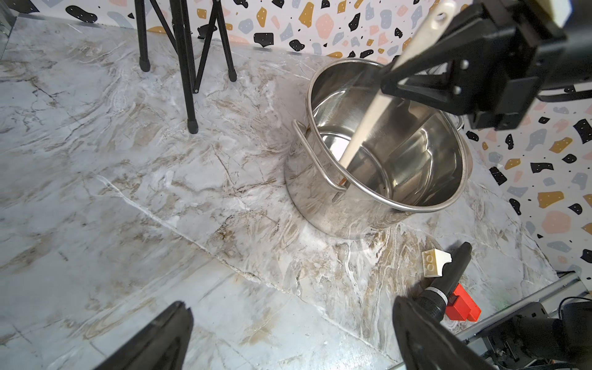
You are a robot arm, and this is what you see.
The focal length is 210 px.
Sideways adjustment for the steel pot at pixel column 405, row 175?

Right 235 millimetres.

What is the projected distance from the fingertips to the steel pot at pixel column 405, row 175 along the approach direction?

Roughly 337 millimetres.

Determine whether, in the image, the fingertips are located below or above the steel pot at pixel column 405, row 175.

Below.

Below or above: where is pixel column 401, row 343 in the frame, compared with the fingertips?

Below.

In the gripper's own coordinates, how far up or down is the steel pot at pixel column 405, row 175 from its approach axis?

Down 76 millimetres.

